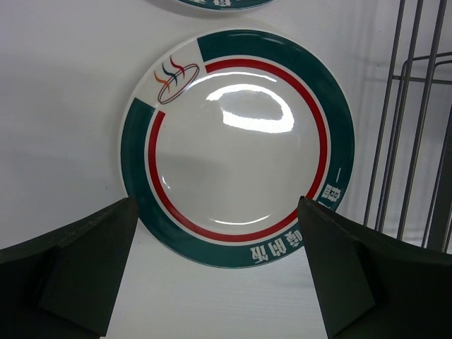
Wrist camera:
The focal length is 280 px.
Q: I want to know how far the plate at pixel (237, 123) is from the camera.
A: That's 235 mm.
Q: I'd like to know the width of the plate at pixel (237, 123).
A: Looks like 198 mm.
